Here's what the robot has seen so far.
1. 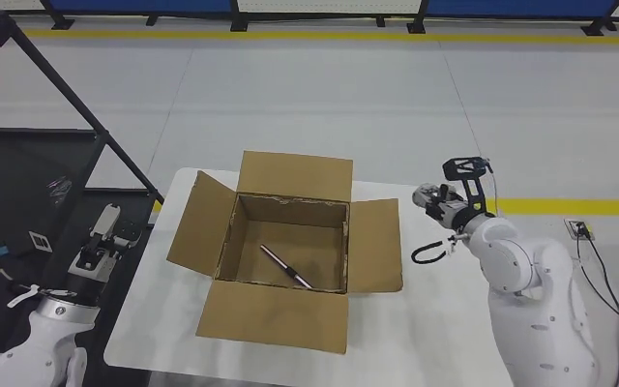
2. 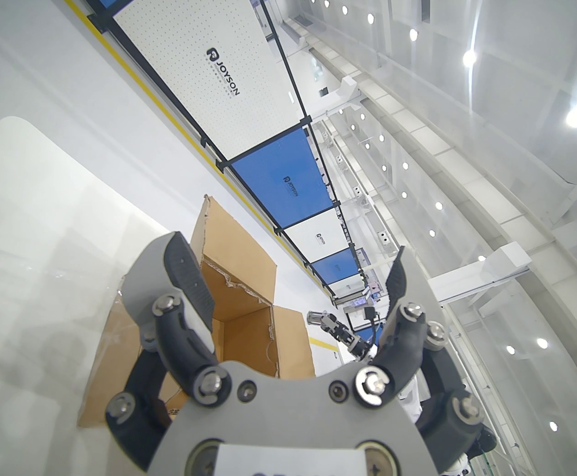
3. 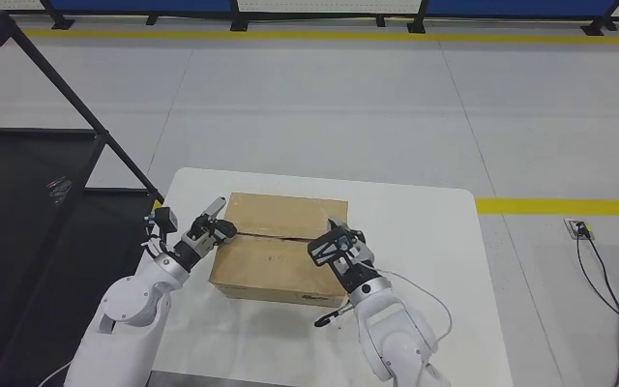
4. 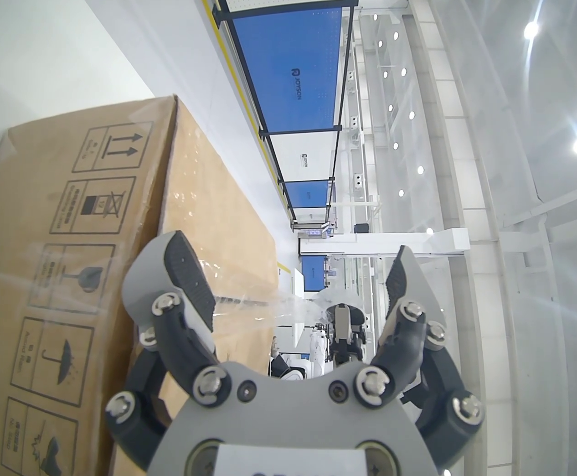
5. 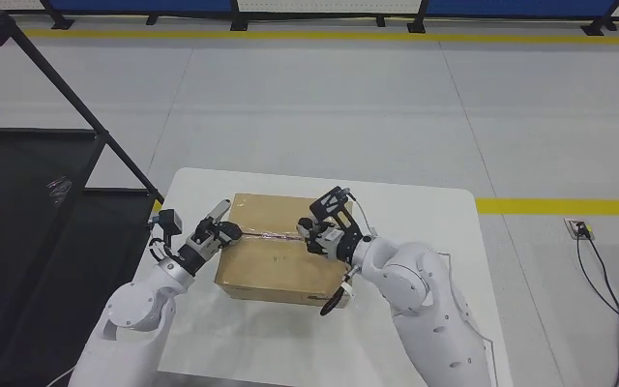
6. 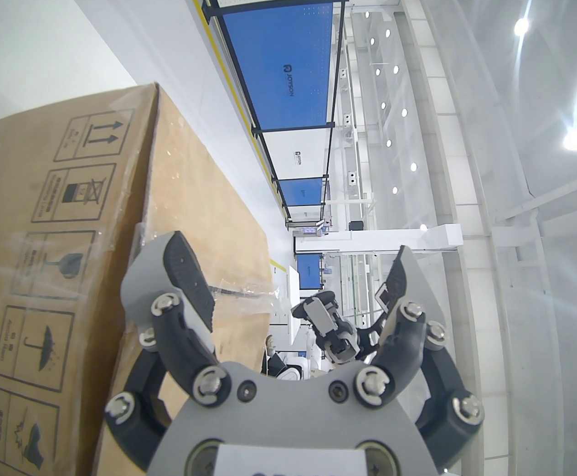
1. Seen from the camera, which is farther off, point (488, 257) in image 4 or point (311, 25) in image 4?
point (488, 257) in image 4
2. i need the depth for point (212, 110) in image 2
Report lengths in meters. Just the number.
2.03
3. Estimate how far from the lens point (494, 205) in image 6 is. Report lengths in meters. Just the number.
4.84
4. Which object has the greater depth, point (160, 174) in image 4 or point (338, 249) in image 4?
point (338, 249) in image 4
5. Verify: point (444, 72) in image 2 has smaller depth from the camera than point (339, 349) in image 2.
No
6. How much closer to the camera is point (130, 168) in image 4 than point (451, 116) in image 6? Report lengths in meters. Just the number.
5.87
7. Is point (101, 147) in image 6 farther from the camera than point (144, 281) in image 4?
Yes
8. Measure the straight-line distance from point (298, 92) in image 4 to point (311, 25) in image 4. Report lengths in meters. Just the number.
0.67
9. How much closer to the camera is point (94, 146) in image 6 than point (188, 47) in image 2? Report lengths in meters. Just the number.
1.50
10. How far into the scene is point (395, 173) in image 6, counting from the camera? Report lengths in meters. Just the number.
7.69
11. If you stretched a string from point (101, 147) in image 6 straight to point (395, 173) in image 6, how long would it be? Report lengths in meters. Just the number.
8.84
